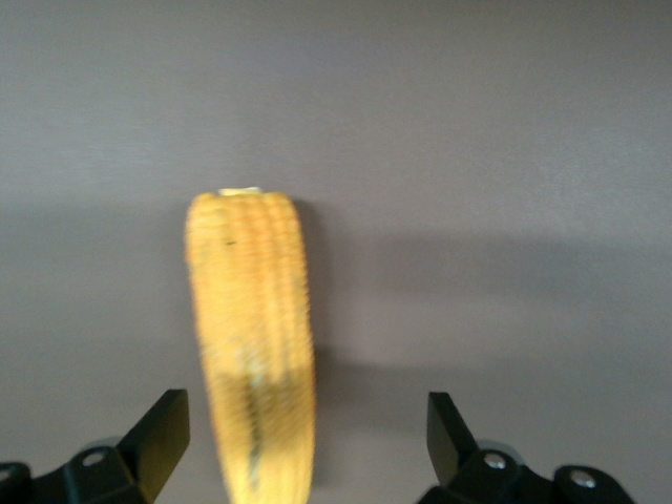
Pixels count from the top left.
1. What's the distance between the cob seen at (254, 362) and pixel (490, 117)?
about 15.3 cm
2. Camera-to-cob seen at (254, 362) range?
about 15.4 cm
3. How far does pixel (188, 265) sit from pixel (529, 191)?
about 17.1 cm
